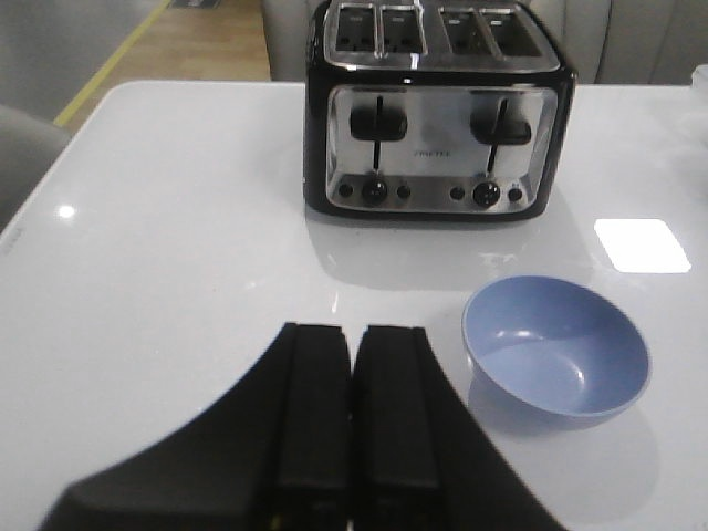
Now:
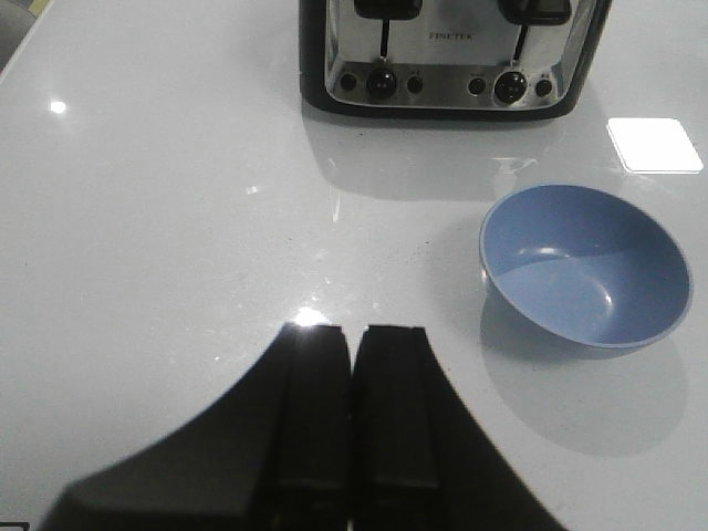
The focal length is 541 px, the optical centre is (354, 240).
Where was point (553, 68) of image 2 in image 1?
[522, 178]
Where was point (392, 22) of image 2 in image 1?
[382, 143]
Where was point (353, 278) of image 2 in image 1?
hidden
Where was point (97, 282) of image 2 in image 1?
[120, 366]
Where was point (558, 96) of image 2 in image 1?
[528, 202]
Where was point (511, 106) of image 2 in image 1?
[488, 210]
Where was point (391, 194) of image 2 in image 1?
[384, 285]
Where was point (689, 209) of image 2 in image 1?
[652, 298]
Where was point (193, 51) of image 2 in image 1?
[210, 165]
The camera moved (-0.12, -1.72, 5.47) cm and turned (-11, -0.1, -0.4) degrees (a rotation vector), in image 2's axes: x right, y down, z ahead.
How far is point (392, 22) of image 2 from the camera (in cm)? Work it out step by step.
Same point in image 1: (382, 143)
Lens distortion: small
Without the rotation = (382, 143) rotated by (11, 0.1, 0.4) degrees = (386, 31)
Shift in y = 31 − 22 = 9 px, too small to triangulate
Depth by eye ≈ 45.2 cm
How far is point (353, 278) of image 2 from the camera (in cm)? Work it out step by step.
Same point in image 1: hidden, so can't triangulate
Depth by eye ≈ 41.3 cm
